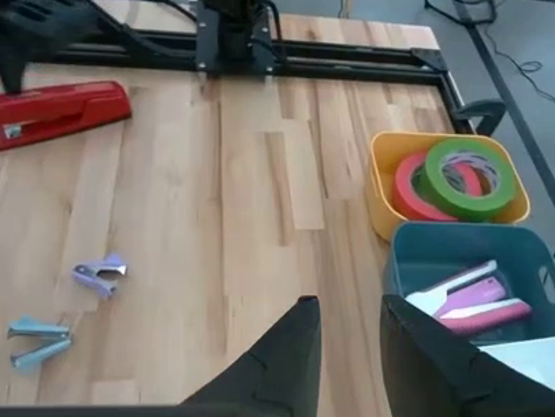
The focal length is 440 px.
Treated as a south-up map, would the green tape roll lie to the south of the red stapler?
No
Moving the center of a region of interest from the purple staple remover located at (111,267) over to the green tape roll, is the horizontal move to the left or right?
Right
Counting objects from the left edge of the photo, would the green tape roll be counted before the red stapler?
No
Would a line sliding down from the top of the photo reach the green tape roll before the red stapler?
No
